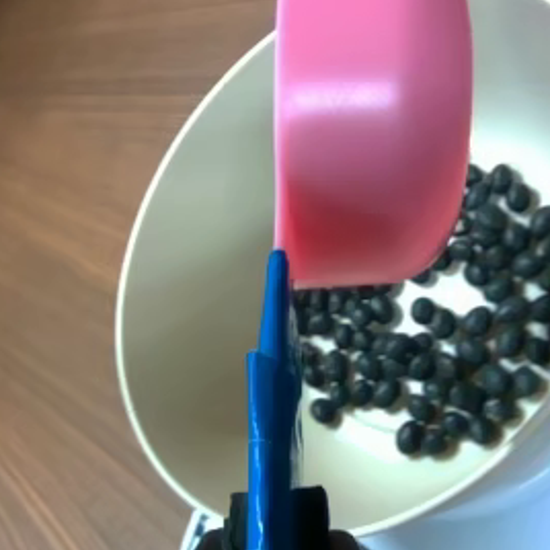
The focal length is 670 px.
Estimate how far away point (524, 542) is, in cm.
20.2
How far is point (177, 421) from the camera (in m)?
0.219
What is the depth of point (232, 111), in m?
0.242
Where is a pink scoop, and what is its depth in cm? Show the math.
Pixel: (374, 25)
Endpoints: (276, 119), (468, 119)
Apparent span = 468 - 276 = 192 px
Physical span ≈ 3.5 cm
Distance = focal length * physical span / apparent span = 670 * 3.5 / 192 = 12.2 cm
